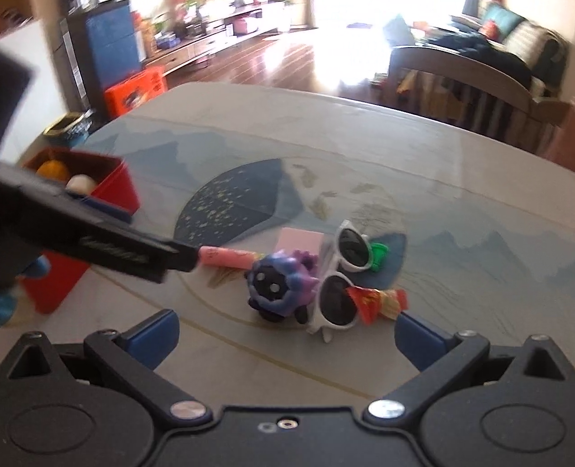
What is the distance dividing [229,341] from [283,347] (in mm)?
43

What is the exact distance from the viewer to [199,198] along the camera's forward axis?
38.6cm

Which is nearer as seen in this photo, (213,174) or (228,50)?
(213,174)

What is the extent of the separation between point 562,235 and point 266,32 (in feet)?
14.630

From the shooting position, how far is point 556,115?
655 mm

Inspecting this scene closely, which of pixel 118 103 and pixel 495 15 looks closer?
pixel 118 103

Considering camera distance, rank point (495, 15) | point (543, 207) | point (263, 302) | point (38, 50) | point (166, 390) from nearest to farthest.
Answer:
point (166, 390) → point (263, 302) → point (543, 207) → point (38, 50) → point (495, 15)

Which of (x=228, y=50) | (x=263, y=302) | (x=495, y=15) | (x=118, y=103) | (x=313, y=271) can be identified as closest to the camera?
(x=263, y=302)

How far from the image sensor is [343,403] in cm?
22.1

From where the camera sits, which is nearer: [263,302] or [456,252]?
[263,302]

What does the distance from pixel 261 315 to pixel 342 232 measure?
0.365ft

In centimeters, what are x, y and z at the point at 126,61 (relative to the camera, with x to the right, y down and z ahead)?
(-115.7, -124.2, 200.7)

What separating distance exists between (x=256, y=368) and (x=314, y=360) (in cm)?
4.5

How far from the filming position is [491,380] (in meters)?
0.075

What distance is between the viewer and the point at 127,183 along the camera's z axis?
35.0 cm

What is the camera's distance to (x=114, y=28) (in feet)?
5.823

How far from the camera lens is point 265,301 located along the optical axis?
0.816 feet

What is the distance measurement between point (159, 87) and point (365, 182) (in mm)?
2374

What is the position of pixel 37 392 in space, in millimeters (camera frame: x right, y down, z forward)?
(-53, 34, 51)

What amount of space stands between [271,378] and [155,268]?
12.7cm

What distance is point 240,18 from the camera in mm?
3172

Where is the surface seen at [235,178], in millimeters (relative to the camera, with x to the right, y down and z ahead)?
(-64, -67, 410)

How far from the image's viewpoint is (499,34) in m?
2.024
